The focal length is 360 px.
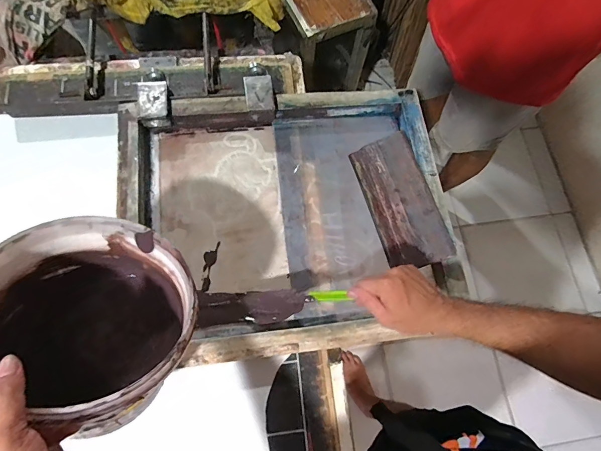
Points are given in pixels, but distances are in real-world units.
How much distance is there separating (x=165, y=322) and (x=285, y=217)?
284 millimetres

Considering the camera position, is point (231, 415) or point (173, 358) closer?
point (173, 358)

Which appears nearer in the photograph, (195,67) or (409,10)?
(195,67)

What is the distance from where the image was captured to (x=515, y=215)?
5.011 feet

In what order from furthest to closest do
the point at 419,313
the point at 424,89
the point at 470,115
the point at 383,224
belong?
1. the point at 424,89
2. the point at 470,115
3. the point at 383,224
4. the point at 419,313

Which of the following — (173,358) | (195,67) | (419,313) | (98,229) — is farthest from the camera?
(195,67)

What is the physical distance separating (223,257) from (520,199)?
4.714 ft

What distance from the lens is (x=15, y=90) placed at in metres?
0.707

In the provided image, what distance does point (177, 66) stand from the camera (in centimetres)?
74.2

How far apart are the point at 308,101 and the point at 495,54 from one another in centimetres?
41.6

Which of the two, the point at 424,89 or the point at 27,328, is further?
the point at 424,89

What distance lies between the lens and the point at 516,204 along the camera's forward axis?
1.549 metres

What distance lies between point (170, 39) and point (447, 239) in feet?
5.012

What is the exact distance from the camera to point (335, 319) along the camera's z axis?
0.610m

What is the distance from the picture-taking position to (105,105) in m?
0.682

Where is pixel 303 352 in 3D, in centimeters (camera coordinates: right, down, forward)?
(0.5, 19.8, 56.7)

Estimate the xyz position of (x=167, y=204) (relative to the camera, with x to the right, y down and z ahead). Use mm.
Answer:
(-239, -38, 654)

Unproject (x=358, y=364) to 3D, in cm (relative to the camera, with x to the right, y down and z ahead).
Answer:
(20.5, 49.0, 127.9)

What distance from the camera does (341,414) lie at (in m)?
0.571

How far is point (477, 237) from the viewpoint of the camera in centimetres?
144.8

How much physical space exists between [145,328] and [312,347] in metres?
0.248

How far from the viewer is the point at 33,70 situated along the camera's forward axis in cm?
72.8

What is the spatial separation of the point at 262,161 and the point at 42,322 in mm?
421
